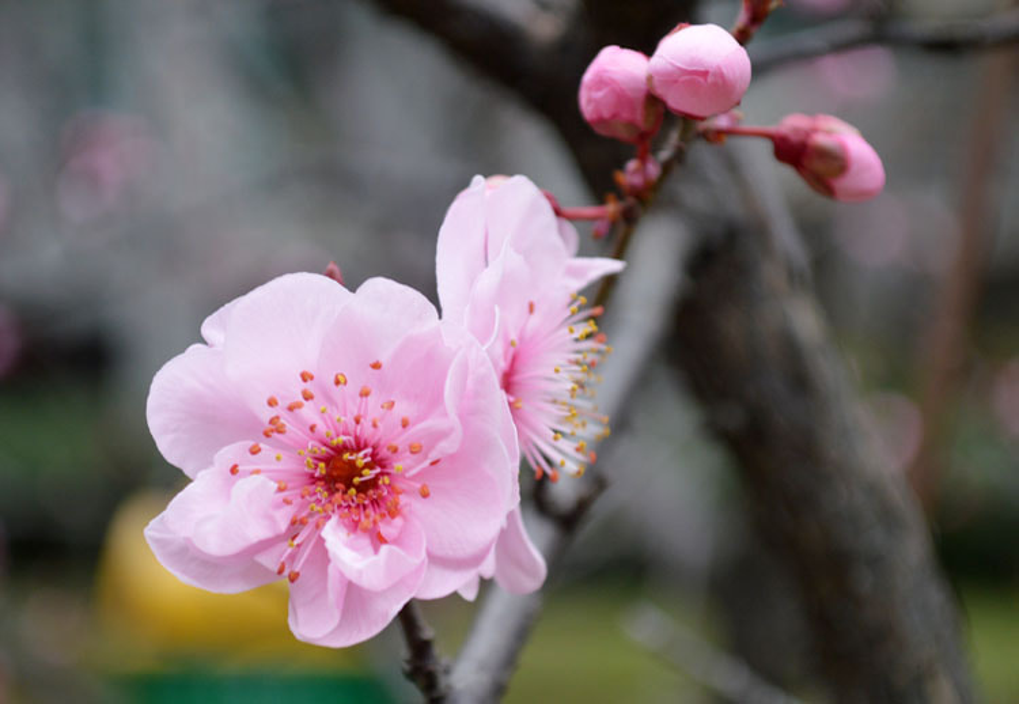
Need to know if the spot at (563, 518) is further from the camera than the flower petal at pixel (461, 249).
[1] No
[2] Yes
2
depth of the pale pink petal at pixel (468, 489)
[1] 0.078 m
[2] 0.124 m
2
Camera distance of the thin twig at pixel (667, 166)?
[1] 0.372 m
[2] 0.227 m
[3] 0.084 m
[4] 0.138 m
4
